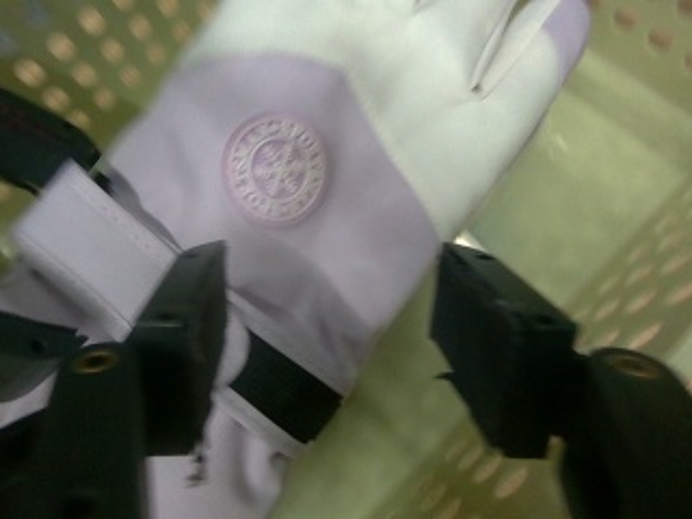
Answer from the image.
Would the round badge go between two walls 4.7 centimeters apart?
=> yep
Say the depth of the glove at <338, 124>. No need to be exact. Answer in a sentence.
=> Along the camera's viewing axis, the glove at <338, 124> is 12 centimeters out.
